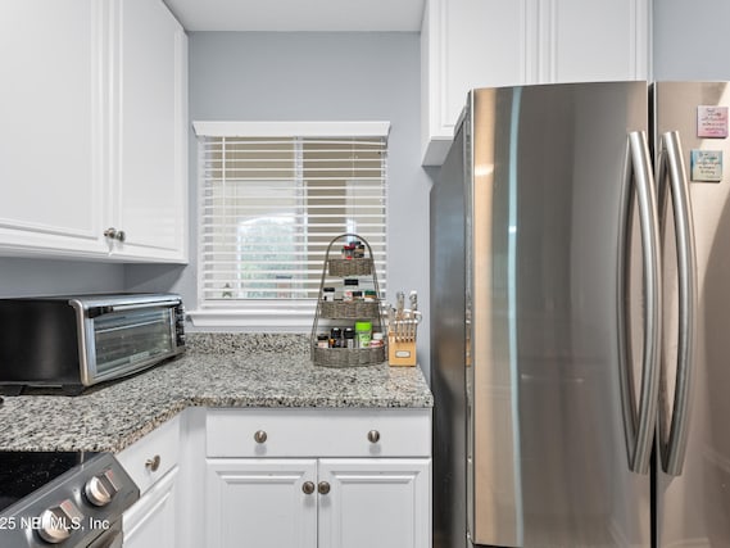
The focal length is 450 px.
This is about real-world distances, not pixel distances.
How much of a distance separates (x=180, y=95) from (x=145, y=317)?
103cm

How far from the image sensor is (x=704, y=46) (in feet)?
4.79

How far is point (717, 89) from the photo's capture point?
1.01 metres

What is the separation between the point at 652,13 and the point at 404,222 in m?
1.27

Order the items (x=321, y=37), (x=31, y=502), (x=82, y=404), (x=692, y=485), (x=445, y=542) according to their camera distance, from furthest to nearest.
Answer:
1. (x=321, y=37)
2. (x=445, y=542)
3. (x=82, y=404)
4. (x=692, y=485)
5. (x=31, y=502)

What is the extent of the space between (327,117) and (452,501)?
1.73 metres

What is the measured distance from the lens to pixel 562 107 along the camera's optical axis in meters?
1.06

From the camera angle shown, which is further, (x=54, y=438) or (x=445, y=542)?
(x=445, y=542)

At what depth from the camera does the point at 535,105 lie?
1077mm

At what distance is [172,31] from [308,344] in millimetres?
1528

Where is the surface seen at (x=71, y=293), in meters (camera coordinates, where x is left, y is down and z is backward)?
(1.19, 0.08, -1.85)

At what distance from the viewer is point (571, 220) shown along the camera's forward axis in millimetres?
1057

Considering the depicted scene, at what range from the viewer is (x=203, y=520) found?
1.47m

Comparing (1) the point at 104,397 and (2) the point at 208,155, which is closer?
(1) the point at 104,397

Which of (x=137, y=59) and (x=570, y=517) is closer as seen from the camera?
(x=570, y=517)

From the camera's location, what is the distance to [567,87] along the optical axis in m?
1.06

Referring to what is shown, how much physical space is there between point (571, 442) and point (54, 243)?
1.50 meters

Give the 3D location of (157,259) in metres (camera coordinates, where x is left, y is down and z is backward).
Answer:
(0.86, -0.06, -1.89)

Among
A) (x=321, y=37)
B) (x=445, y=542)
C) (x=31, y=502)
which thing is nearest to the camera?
(x=31, y=502)

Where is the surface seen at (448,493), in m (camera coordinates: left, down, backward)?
(-0.30, 0.78, -1.59)

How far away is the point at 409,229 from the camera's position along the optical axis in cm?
215

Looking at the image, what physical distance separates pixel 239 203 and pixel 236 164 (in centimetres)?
19

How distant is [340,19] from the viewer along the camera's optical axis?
2.05 metres
